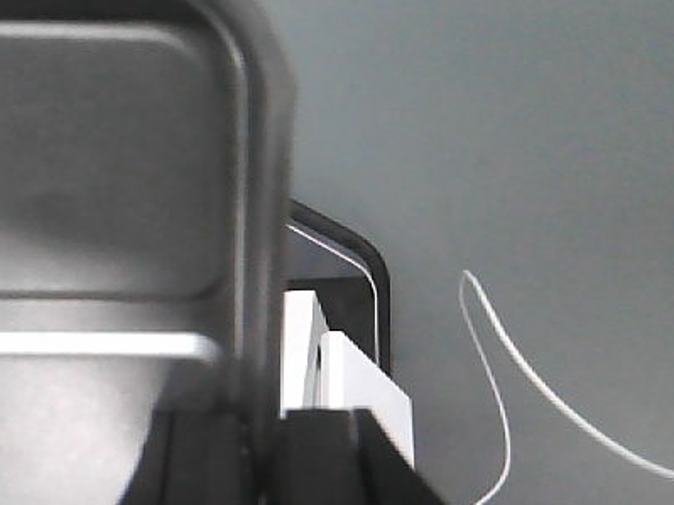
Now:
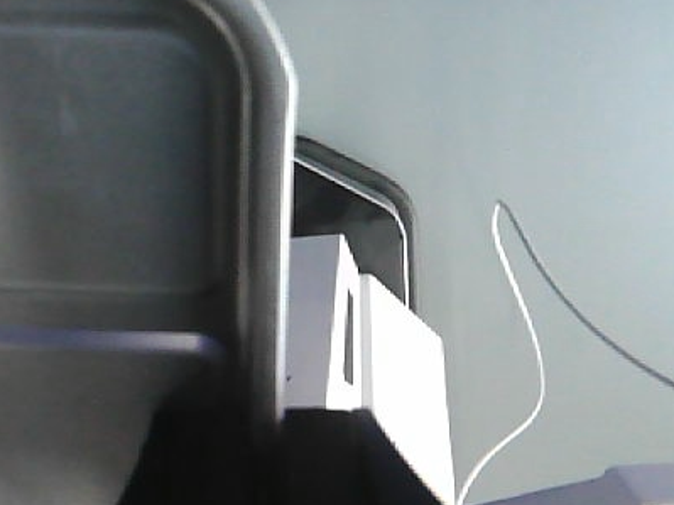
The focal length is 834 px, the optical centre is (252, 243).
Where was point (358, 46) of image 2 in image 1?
[332, 105]
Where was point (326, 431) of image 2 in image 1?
on the gripper
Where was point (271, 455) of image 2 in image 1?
on the gripper
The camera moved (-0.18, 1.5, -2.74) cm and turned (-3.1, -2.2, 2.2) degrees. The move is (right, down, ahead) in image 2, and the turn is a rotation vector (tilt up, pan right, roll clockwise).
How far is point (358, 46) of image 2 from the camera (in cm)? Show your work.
In image 1: (332, 105)
Lens distortion: small
Corrected for the turn = (332, 105) rotated by (3.1, 2.2, -2.2) degrees = (359, 54)
Disparity in y = 54 - 46 = 8 px, too small to triangulate
Depth by eye ~ 102.4 cm
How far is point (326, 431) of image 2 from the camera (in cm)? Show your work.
In image 1: it moves with the camera, so can't triangulate
Depth by eye ~ 11.2 cm
